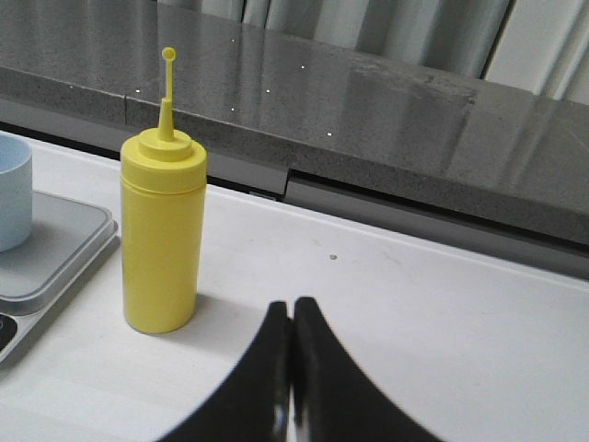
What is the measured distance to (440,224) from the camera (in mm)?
599

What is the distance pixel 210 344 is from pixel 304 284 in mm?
128

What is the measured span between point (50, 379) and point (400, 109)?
628mm

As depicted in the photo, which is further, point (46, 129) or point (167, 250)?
point (46, 129)

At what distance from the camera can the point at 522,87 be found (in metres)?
1.054

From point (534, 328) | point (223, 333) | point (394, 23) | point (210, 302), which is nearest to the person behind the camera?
point (223, 333)

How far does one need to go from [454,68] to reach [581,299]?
697 mm

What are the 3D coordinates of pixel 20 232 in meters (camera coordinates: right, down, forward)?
(-0.233, 0.019, 0.394)

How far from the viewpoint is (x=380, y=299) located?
488 millimetres

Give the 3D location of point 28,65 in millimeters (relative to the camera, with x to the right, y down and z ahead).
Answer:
(-349, -192, 607)

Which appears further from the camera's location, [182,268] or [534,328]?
[534,328]

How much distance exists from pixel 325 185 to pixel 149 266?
31.1 centimetres

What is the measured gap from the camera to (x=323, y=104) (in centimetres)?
70.5

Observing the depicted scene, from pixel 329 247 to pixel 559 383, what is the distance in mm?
267

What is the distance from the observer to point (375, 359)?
416mm

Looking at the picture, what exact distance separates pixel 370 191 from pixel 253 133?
0.174 metres

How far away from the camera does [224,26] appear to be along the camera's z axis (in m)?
1.033

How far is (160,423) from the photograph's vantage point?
1.078 ft

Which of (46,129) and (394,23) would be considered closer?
(46,129)

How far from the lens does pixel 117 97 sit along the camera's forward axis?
58.0 cm

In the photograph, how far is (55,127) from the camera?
2.071 ft

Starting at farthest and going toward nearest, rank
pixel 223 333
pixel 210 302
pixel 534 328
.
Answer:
pixel 534 328
pixel 210 302
pixel 223 333

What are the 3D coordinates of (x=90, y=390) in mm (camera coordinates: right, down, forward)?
(-149, 134, 339)
